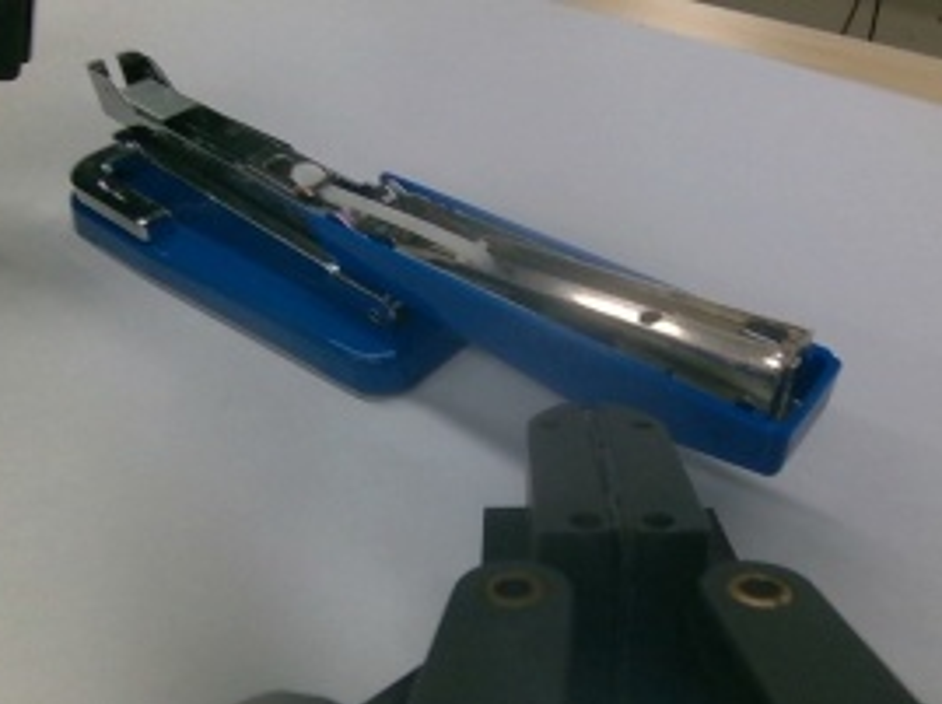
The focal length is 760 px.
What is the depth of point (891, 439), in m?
0.164
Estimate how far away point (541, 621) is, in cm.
6.3
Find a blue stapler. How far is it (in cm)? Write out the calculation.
Location: (376, 274)
Endpoints: (394, 391), (470, 206)
Apparent size = √((470 - 394)² + (391 - 206)²) = 200 px
Physical size ≈ 4.4 cm
Distance = focal length · physical size / apparent size = 760 · 4.4 / 200 = 16.7 cm
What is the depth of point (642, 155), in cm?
24.9
